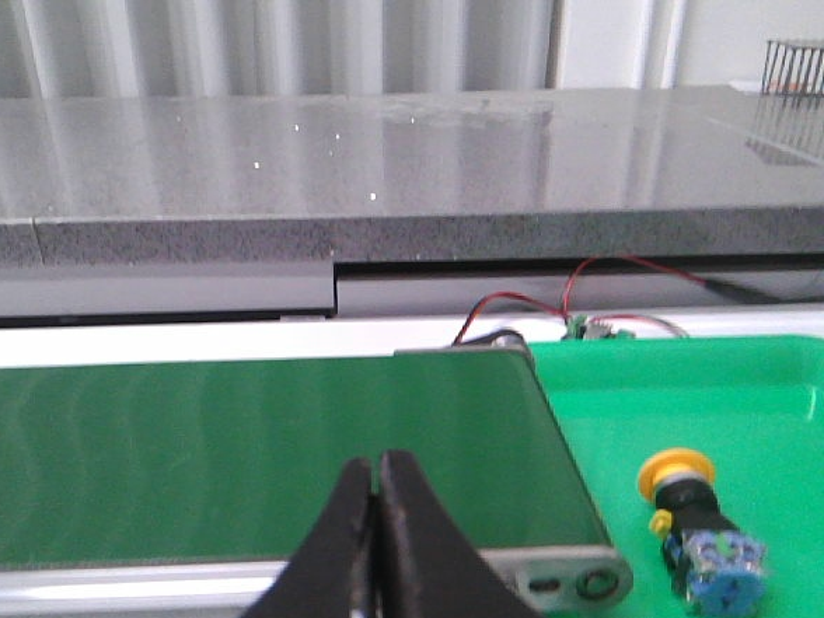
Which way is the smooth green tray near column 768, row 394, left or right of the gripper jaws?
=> right
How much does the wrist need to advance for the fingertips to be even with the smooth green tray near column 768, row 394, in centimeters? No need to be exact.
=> 32 centimeters
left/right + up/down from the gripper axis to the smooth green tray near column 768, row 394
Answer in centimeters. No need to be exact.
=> right 26 centimeters and down 14 centimeters
